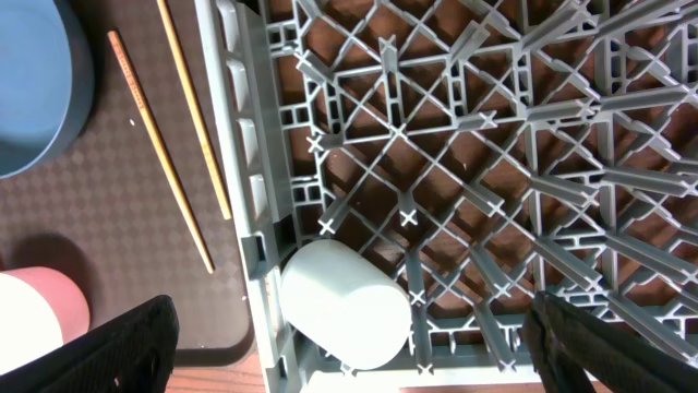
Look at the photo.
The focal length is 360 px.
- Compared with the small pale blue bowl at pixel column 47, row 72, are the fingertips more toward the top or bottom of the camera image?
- The fingertips are nearer the bottom of the camera image than the small pale blue bowl at pixel column 47, row 72.
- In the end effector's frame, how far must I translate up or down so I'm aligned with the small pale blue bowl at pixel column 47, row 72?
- The gripper should go 3.8 cm up.
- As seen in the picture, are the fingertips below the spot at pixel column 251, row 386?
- No.
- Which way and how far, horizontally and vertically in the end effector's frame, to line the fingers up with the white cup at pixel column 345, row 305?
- You'd move 0.1 cm left and 7.8 cm down.
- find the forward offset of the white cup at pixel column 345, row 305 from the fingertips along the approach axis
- It's 9.5 cm.
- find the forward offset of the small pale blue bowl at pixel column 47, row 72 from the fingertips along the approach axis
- It's 27.9 cm.
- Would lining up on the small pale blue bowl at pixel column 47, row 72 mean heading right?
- No
